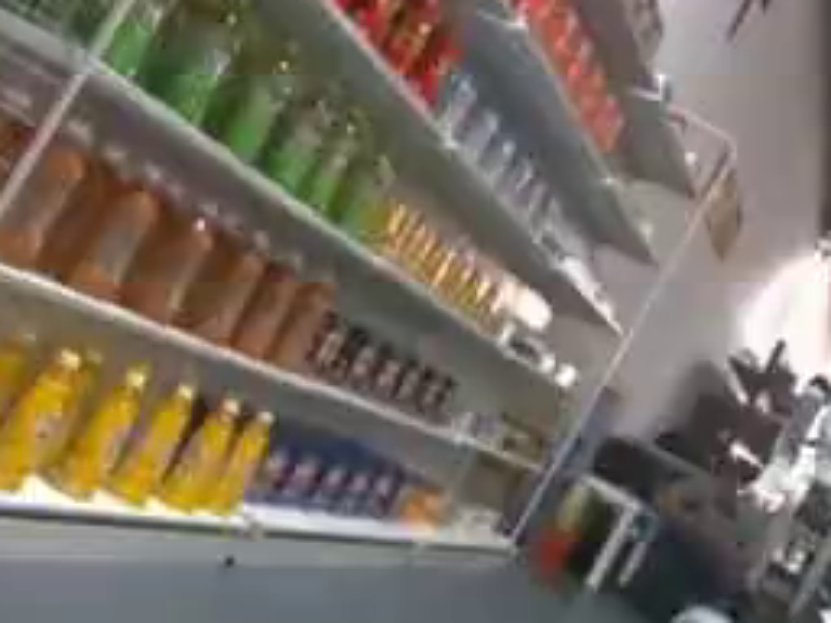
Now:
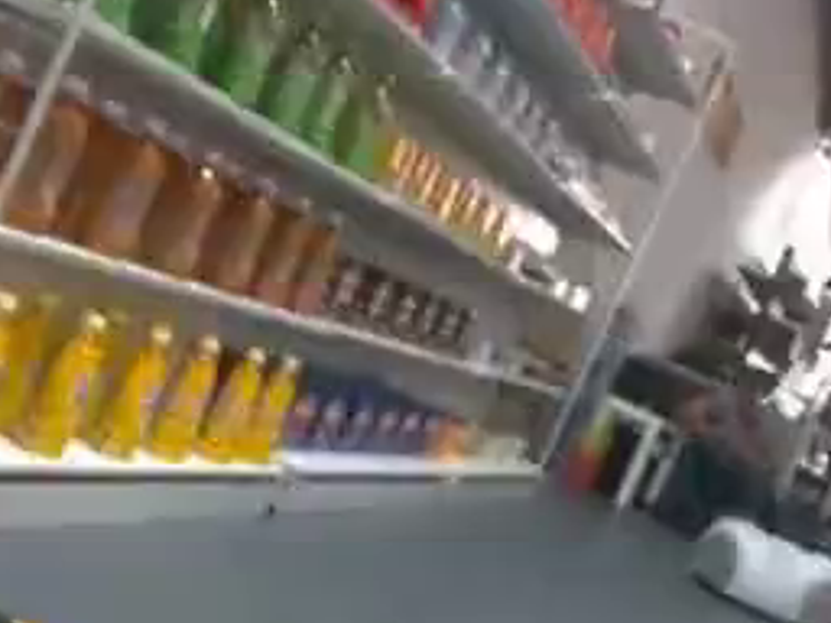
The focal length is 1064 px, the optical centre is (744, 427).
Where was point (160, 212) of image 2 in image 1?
[148, 258]
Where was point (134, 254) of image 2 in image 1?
[116, 297]
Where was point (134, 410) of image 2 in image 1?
[99, 451]
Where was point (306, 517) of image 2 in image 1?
[265, 573]
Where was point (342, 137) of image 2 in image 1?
[340, 200]
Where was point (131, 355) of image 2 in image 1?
[102, 396]
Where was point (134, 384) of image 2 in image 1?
[102, 425]
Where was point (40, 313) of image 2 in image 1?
[13, 347]
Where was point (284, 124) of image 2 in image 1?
[282, 183]
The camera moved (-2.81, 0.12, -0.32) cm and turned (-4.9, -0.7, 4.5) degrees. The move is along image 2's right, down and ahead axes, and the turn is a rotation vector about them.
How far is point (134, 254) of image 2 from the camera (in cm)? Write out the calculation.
In image 1: (116, 297)
Lens distortion: too large to triangulate
Depth by eye ≈ 175.4 cm
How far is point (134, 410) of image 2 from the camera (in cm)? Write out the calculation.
In image 1: (99, 451)
Lens distortion: too large to triangulate
Depth by eye ≈ 183.3 cm
